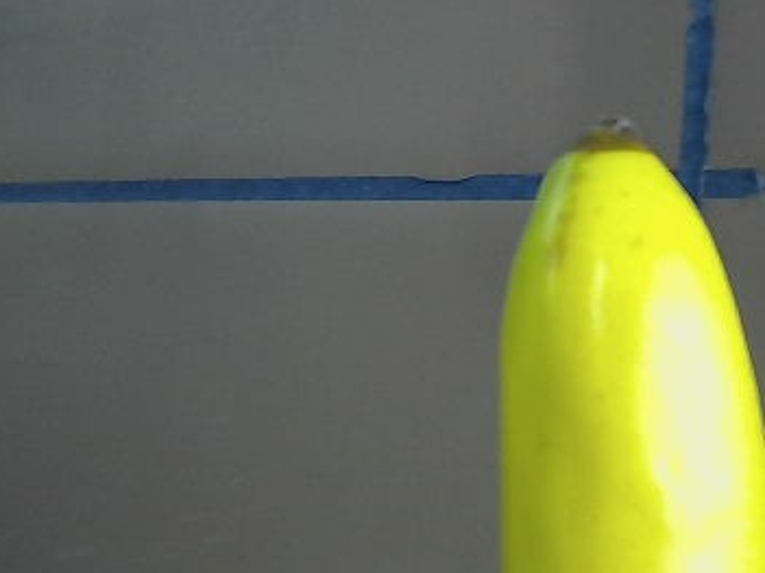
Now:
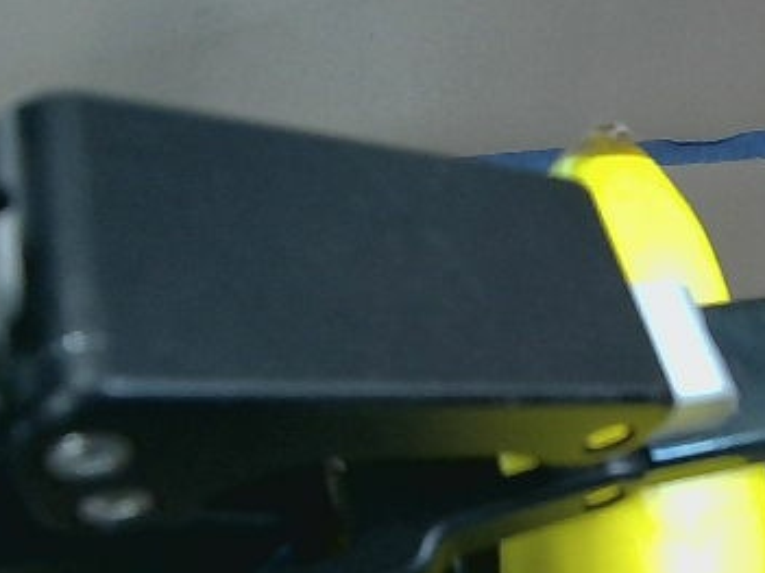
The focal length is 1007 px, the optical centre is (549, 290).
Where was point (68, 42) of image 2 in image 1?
out of view
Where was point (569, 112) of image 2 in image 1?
[329, 143]
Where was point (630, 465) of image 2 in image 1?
moved
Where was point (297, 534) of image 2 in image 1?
moved
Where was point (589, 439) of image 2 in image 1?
moved
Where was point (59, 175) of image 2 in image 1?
moved
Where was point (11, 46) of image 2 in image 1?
out of view
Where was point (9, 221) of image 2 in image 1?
out of view
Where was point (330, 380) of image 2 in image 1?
moved
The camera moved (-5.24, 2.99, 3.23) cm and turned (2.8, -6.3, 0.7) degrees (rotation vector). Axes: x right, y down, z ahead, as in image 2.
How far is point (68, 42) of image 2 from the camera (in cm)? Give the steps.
Same point in image 1: out of view, so can't triangulate
Estimated depth ≈ 58.7 cm
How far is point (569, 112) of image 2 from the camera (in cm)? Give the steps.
Same point in image 1: (329, 143)
Lens distortion: small
Corrected for the turn = (329, 143) rotated by (-2.8, 6.3, -0.7) degrees = (442, 197)
Disparity in x = 442 − 569 = -127 px
Pixels from centre = 442 − 549 = -107 px
Depth = (focal length × move right − pixels from centre × move ahead) ÷ disparity = (1007 × (-5.24) − (-107) × 3.23) ÷ (-127) = (-5276.68 − (-345.61)) ÷ (-127) = -4931.07 ÷ (-127) = 38.8 cm
